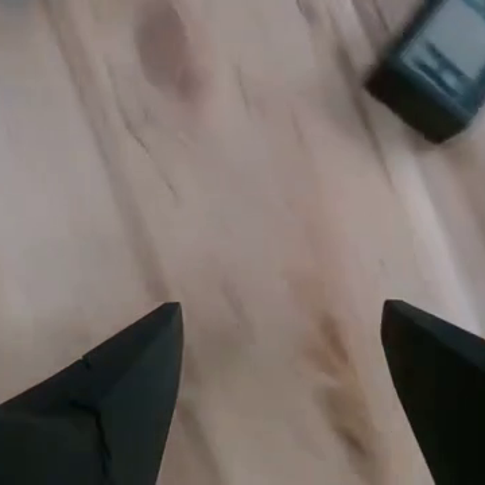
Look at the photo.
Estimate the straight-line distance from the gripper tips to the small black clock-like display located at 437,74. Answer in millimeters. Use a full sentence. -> From the end effector fingertips to the small black clock-like display located at 437,74 it is 87 mm.
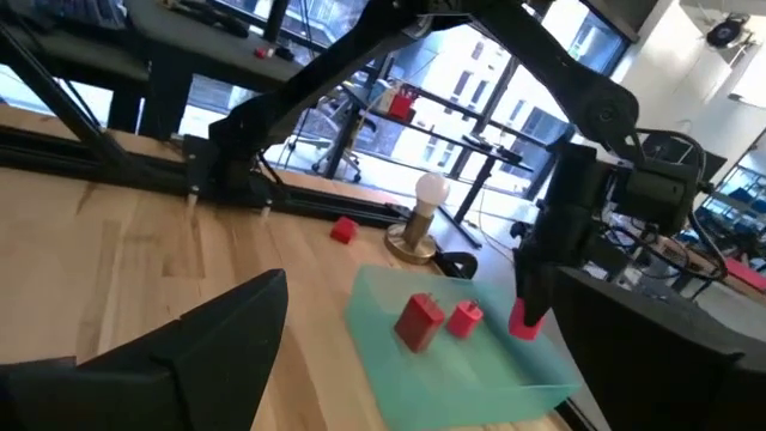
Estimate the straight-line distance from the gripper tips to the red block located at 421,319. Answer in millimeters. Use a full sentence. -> From the end effector fingertips to the red block located at 421,319 it is 385 mm.
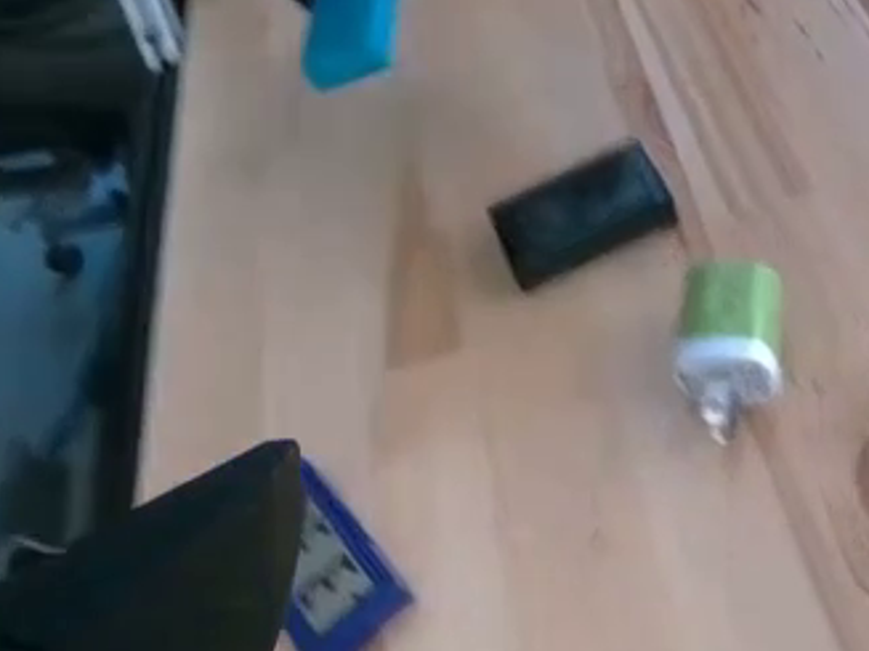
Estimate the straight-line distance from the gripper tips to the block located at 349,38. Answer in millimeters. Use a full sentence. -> From the end effector fingertips to the block located at 349,38 it is 281 mm.
